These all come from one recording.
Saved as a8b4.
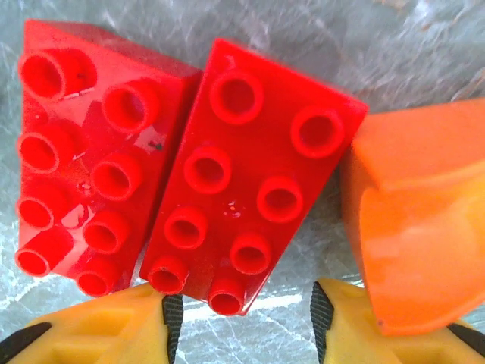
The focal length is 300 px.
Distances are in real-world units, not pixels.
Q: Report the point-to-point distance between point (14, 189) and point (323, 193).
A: approx 97mm
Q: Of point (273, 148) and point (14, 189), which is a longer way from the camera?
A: Point (14, 189).
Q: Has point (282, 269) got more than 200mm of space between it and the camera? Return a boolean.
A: false
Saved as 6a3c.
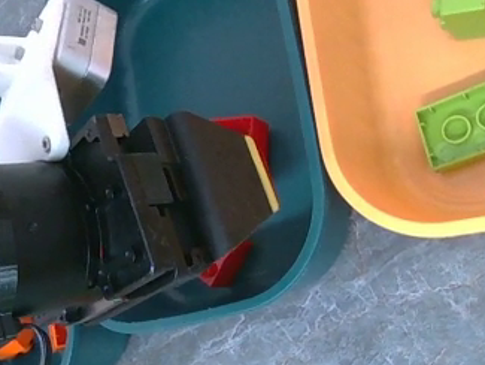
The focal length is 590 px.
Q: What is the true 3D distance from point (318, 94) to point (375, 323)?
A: My estimate is 123mm.
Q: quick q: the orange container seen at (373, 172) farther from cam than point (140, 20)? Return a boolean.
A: false
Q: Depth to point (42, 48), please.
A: Around 231mm.
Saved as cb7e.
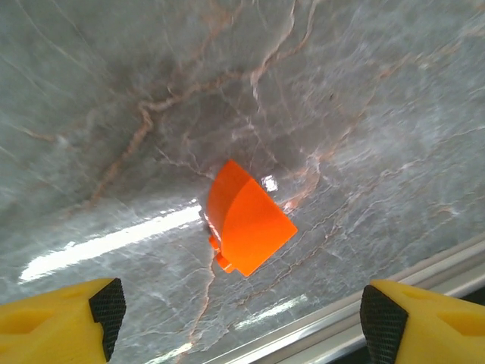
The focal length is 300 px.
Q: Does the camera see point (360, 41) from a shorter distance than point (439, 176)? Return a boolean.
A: true
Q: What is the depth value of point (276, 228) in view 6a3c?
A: 337mm.
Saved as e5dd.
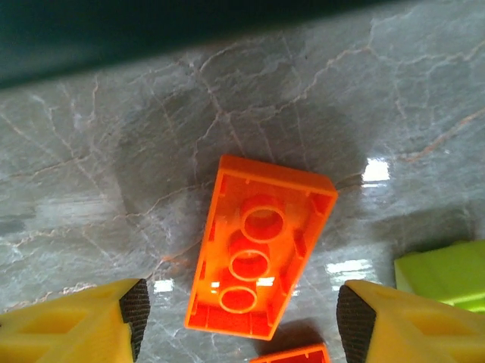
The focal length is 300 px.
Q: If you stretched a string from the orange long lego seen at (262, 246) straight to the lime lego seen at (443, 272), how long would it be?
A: Approximately 57mm.
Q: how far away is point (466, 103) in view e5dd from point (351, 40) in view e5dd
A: About 37mm apart.
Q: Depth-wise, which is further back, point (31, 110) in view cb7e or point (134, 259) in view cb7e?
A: The more distant is point (134, 259) in view cb7e.
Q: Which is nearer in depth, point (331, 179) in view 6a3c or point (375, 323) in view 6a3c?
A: That's point (331, 179) in view 6a3c.
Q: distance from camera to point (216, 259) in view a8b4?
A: Around 72mm.
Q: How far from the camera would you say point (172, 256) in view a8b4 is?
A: 73mm from the camera.
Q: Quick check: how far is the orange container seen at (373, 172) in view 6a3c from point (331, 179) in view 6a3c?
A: Best guess: 35mm.
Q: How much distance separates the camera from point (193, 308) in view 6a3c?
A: The depth is 338mm.
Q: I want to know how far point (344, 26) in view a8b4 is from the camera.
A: The depth is 66mm.
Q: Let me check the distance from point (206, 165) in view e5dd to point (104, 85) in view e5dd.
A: It comes to 35mm.
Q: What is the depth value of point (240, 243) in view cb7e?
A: The camera is 115mm from point (240, 243) in view cb7e.
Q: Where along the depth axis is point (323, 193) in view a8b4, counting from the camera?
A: Around 84mm.
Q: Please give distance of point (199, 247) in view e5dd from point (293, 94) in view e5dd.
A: Around 60mm, point to point.
